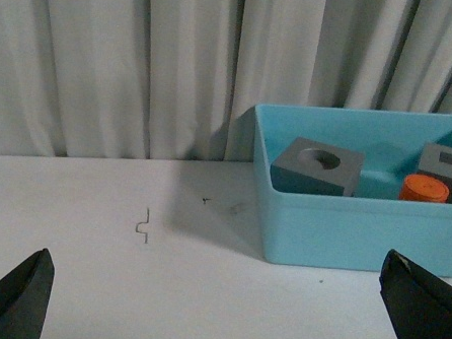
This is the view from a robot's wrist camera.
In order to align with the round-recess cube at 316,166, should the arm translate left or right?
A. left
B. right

B

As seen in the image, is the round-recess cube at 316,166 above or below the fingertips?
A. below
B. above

B

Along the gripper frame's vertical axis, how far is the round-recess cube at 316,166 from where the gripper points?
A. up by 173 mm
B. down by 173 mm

B

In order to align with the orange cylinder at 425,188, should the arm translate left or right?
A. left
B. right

B

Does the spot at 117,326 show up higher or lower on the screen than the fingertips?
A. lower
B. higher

A

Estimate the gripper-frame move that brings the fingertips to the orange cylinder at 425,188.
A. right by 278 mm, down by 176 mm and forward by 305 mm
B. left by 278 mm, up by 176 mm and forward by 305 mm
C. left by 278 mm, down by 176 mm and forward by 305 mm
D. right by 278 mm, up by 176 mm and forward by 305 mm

A

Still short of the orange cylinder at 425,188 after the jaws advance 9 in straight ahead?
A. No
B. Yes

B

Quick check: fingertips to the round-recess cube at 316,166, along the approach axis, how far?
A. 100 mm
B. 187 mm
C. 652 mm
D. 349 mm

D

